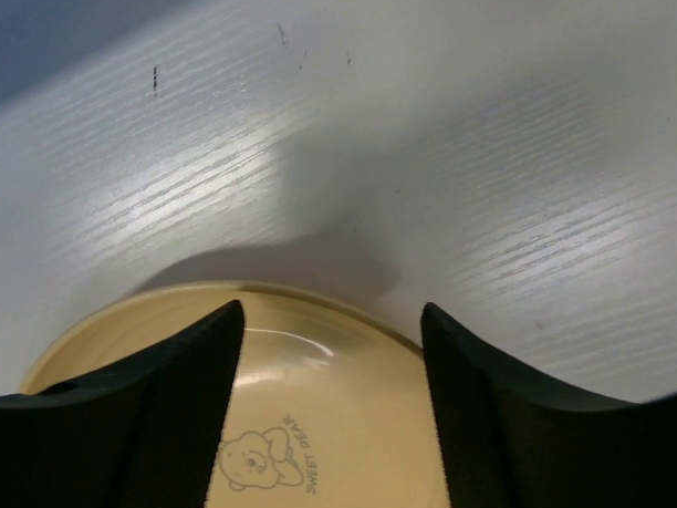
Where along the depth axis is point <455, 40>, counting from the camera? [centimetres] Around 13.8 centimetres.
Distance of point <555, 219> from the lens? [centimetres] Around 15.4 centimetres.
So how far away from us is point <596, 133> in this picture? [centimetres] Around 14.4 centimetres.
